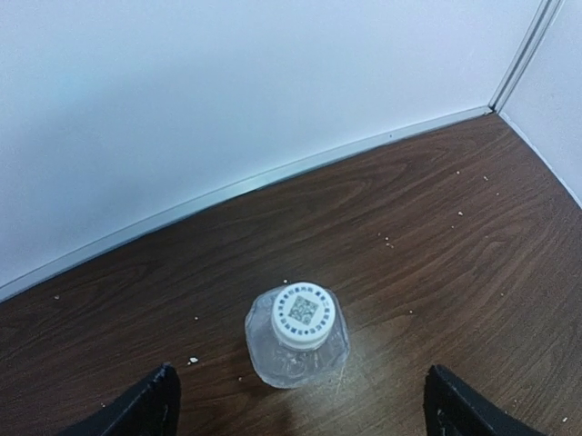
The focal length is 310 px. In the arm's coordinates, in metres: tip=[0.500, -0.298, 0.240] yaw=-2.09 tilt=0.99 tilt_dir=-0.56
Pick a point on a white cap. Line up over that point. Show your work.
White cap: pixel (304, 308)
Going straight down, the gripper lands at: (289, 395)
Offset right in the image ≈ 0.002 m
Offset up in the image ≈ 0.038 m
Image right, in the arm's axes = (cos(yaw), sin(yaw)) = (cos(-2.09), sin(-2.09)) = (-0.496, -0.868)
Image up, in the arm's axes = (-sin(yaw), cos(yaw)) = (0.868, -0.496)
Move = offset right × image right + offset up × image up = 0.002 × (-0.496, -0.868) + 0.038 × (0.868, -0.496) = (0.032, -0.021) m
New position = tip + move = (0.500, -0.298) + (0.032, -0.021) = (0.532, -0.319) m
Distance to move = √(0.032² + (-0.021)²) = 0.038 m
Lined up before the move (within 0.02 m)? 0.038 ≥ 0.02, so no
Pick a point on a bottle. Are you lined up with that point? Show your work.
Bottle: pixel (297, 342)
Going straight down, the gripper lands at: (289, 395)
Offset right in the image ≈ 0.000 m
Offset up in the image ≈ 0.022 m
Image right, in the arm's axes = (cos(yaw), sin(yaw)) = (cos(-2.09), sin(-2.09)) = (-0.496, -0.868)
Image up, in the arm's axes = (-sin(yaw), cos(yaw)) = (0.868, -0.496)
Move = offset right × image right + offset up × image up = 0.000 × (-0.496, -0.868) + 0.022 × (0.868, -0.496) = (0.019, -0.011) m
New position = tip + move = (0.500, -0.298) + (0.019, -0.011) = (0.519, -0.309) m
Distance to move = √(0.019² + (-0.011)²) = 0.022 m
Lined up (within 0.02 m)? 0.022 ≥ 0.02, so no
